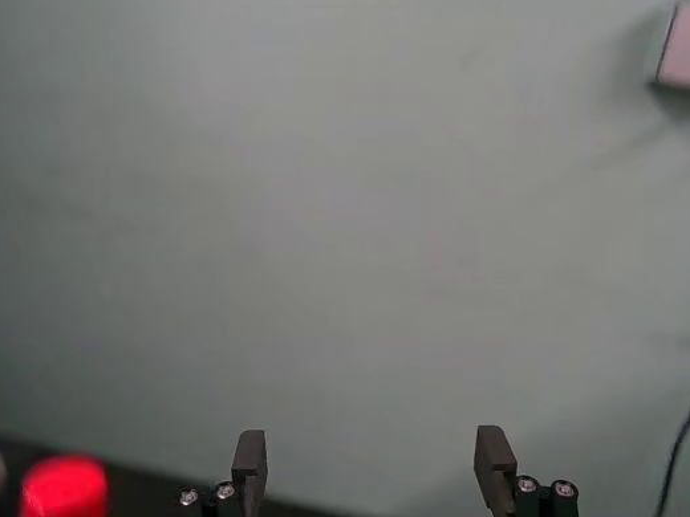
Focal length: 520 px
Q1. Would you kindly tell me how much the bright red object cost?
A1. Sorry, the photo can't show its price.

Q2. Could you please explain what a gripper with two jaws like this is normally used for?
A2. It is normally used for grasping, holding and moving objects.

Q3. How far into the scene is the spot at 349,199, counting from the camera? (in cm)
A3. 70.2 centimetres.

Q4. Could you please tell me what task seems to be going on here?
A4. The open gripper seems to be hovering over or moving across a mostly bare pale surface, with no object held yet.

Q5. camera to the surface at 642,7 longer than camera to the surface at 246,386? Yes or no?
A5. No.

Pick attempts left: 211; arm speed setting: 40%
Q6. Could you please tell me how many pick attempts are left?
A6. 211 pick attempts

